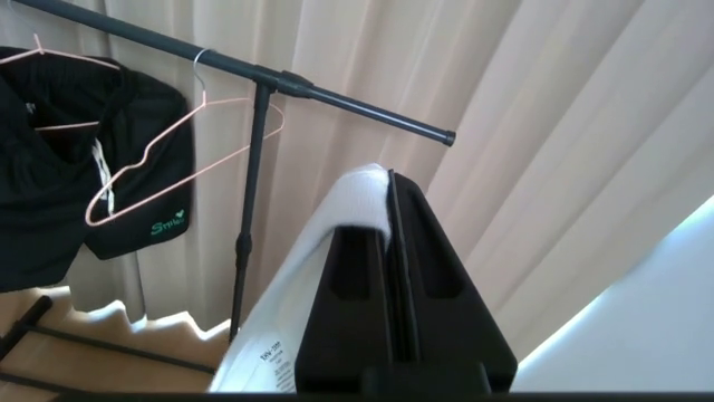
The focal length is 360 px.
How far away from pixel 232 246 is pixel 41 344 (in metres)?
0.77

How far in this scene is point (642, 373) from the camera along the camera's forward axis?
897 mm

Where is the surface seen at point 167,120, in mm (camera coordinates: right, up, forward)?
(-397, 171, 756)

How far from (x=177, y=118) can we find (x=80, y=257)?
2.536 feet

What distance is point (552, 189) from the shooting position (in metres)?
0.87

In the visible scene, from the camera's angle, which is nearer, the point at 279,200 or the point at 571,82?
the point at 571,82

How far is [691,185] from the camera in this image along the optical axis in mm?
834

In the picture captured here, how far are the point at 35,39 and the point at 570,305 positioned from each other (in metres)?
1.59

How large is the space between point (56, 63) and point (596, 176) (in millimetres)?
1116

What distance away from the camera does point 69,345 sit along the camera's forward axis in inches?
49.39

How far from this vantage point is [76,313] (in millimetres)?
1343

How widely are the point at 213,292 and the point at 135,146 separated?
2.348ft

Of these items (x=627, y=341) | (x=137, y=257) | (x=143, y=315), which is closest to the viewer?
(x=627, y=341)

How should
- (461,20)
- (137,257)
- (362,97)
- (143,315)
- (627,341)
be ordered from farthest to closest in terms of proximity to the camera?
(143,315) > (137,257) > (627,341) > (362,97) > (461,20)

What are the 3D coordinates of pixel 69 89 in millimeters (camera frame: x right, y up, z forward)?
(-517, 201, 642)

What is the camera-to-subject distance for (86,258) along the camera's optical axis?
3.956ft

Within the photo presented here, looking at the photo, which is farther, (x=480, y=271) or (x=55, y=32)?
(x=480, y=271)

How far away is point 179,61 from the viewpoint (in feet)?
2.53

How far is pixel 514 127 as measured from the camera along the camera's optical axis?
2.586ft

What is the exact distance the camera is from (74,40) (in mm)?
771

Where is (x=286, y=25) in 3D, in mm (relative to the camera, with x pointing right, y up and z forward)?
(-139, 353, 719)

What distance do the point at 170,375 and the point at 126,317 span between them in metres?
0.30

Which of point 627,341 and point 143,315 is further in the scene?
point 143,315
